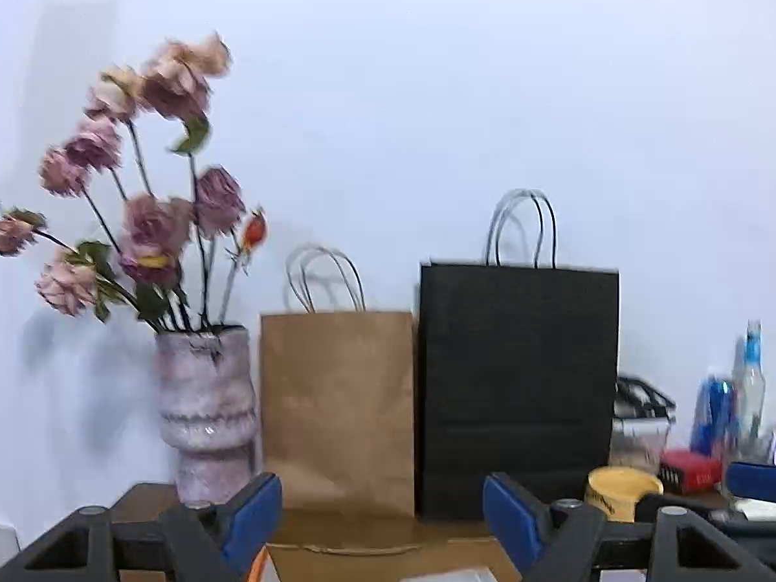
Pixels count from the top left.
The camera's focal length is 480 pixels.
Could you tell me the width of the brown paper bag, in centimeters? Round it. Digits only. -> 21
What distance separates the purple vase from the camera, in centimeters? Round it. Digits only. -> 56
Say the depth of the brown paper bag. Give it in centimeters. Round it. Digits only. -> 62
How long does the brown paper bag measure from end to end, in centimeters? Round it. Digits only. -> 35
